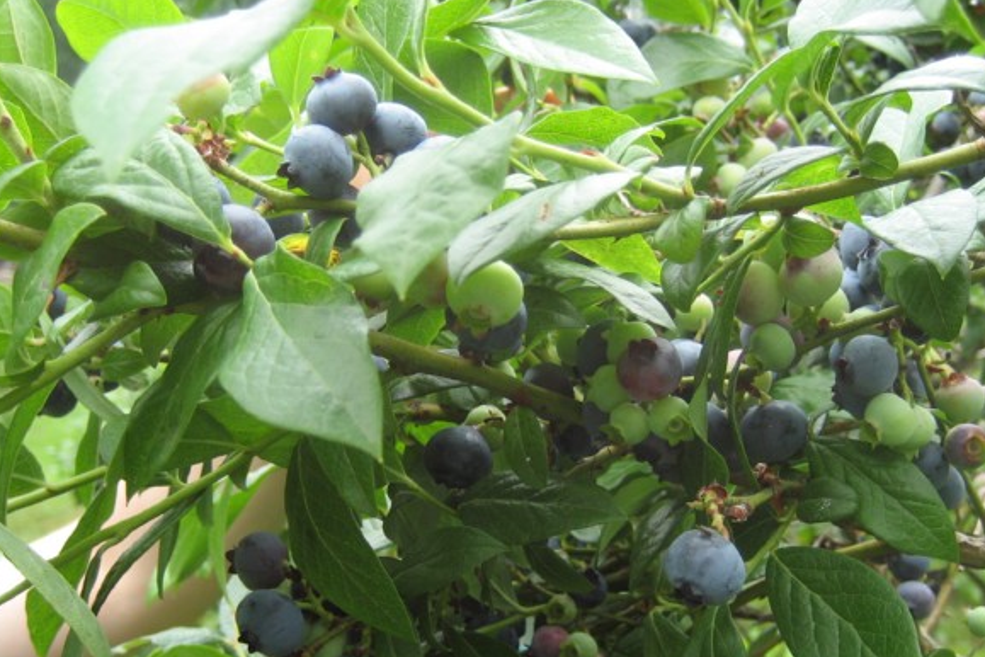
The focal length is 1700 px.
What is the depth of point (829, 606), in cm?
32.5
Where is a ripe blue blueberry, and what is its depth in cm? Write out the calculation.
Location: (705, 567)
Endpoints: (669, 545), (739, 589)
Span in the image = √((739 − 669)² + (589 − 545)²) = 83 px
Real span ≈ 1.5 cm
Depth = focal length × real span ÷ span in the image = 1700 × 1.5 ÷ 83 = 30.7 cm
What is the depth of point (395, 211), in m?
0.240
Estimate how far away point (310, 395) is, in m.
0.245
